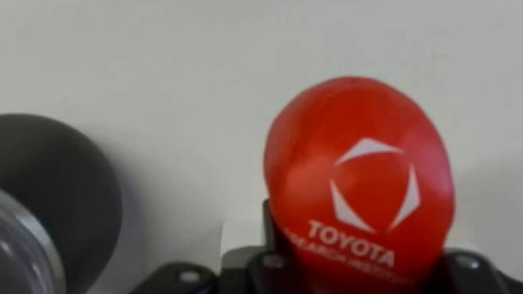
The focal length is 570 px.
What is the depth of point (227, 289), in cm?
12.4
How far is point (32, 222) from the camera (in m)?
0.182
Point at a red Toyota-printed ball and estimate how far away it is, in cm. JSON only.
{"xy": [359, 161], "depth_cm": 12.8}
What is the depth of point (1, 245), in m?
0.176
